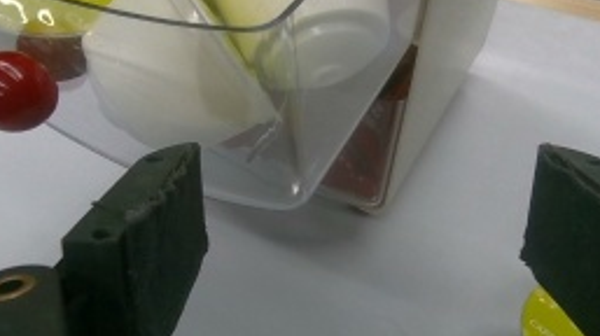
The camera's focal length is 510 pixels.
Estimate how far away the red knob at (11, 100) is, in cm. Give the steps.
True size ≈ 1.7 cm
Endpoints: (11, 52), (11, 131)
Apparent size = 131 - 52 = 79 px
Depth = focal length * true size / apparent size = 510 * 1.7 / 79 = 11.0 cm
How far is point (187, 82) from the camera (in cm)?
11.1
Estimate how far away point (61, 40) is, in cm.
11.1
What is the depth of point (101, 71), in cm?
11.1
